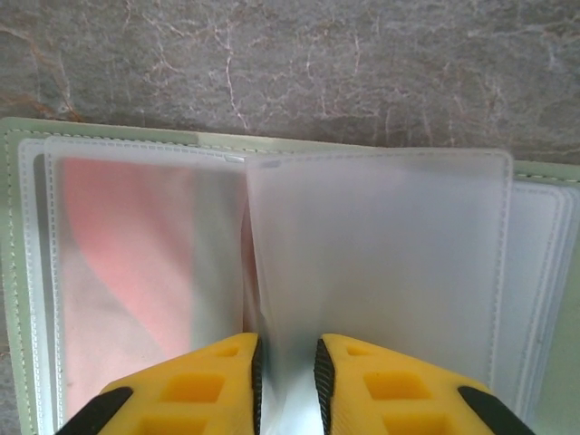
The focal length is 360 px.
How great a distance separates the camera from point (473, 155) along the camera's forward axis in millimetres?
77

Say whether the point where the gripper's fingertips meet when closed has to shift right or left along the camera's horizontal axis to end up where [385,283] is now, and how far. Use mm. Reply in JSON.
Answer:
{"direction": "right", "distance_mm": 21}

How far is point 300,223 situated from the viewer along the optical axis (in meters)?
0.08

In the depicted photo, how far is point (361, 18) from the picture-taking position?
0.08m

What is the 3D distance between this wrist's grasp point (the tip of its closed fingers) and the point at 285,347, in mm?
5

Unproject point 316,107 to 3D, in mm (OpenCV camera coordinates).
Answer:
(5, -25, 84)

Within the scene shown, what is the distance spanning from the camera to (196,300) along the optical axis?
0.09 metres

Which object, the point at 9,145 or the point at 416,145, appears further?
the point at 9,145

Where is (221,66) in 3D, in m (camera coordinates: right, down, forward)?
(-0.018, -0.036, 0.086)

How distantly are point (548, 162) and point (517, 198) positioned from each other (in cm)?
1.1

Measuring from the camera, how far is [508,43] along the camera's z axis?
74 mm

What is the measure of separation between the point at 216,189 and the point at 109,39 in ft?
0.16

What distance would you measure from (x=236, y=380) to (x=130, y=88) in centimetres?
7.6

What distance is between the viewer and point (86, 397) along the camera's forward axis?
4.52 inches

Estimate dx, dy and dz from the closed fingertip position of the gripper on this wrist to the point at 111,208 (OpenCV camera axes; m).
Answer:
(-0.050, -0.037, 0.003)

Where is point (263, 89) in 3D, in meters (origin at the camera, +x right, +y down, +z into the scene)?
(-0.007, -0.030, 0.085)

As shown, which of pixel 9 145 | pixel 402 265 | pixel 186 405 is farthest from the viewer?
pixel 9 145

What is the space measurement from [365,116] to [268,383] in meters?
0.07

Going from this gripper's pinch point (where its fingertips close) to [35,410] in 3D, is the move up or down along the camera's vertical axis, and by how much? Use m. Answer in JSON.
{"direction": "down", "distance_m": 0.032}

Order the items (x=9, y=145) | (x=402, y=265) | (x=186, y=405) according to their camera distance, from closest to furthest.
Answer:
(x=186, y=405) → (x=402, y=265) → (x=9, y=145)

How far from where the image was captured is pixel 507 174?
7.5 centimetres

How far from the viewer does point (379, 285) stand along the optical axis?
82mm

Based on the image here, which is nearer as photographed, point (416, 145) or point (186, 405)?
point (186, 405)

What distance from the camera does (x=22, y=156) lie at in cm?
10.2

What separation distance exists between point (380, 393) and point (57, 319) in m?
0.10

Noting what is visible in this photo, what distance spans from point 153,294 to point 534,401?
0.325 ft

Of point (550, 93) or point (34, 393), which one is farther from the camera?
point (34, 393)
